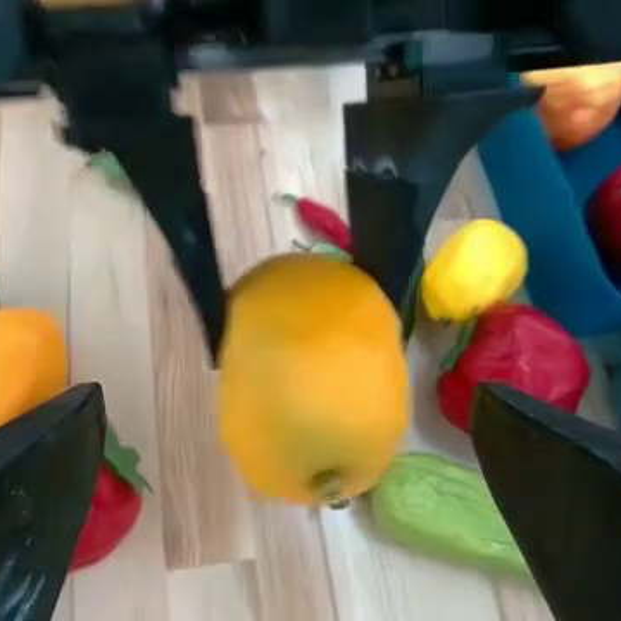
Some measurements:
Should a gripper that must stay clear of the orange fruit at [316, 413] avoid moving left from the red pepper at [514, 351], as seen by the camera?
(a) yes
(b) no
a

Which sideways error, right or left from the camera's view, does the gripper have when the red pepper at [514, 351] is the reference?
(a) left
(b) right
a

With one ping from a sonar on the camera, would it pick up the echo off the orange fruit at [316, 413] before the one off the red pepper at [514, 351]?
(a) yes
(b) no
a

